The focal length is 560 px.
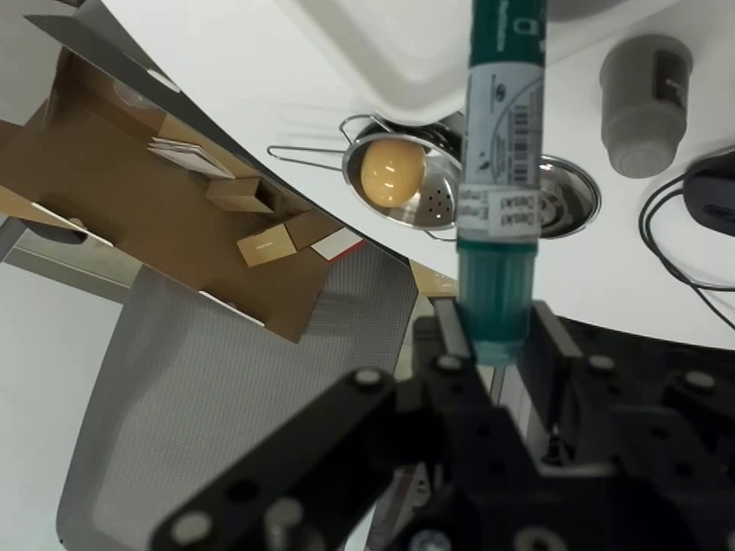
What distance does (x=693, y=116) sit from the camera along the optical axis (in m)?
0.323

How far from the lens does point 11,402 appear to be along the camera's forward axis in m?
2.347

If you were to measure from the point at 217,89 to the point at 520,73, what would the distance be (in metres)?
0.331

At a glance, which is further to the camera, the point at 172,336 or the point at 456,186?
the point at 172,336

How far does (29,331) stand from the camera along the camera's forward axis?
244.8cm

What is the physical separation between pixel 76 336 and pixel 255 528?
8.994 feet

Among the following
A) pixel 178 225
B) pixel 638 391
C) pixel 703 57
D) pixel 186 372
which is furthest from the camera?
pixel 186 372

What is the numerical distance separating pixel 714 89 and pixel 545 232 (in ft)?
0.516

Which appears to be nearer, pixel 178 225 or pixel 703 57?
pixel 703 57

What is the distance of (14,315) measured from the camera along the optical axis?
8.031ft

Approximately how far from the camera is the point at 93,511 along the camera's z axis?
0.806 meters

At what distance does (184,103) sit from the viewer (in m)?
0.546

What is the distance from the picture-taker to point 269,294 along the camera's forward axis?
815 mm

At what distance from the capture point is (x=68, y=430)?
2.393 meters

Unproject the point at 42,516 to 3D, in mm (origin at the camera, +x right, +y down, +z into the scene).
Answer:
(-1291, 962, 2276)

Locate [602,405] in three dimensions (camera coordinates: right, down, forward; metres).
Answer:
(0.046, 0.026, 0.109)

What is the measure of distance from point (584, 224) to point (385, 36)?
7.96 inches

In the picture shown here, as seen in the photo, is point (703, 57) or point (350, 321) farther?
point (350, 321)

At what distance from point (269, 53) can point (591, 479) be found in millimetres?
357

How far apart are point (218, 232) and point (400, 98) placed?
0.493 metres

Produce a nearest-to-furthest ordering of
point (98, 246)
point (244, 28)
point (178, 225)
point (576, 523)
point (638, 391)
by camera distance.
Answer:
point (576, 523) < point (638, 391) < point (244, 28) < point (178, 225) < point (98, 246)

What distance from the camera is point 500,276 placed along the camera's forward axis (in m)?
0.151

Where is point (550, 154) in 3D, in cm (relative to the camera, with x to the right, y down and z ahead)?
(12.5, -8.3, 38.2)
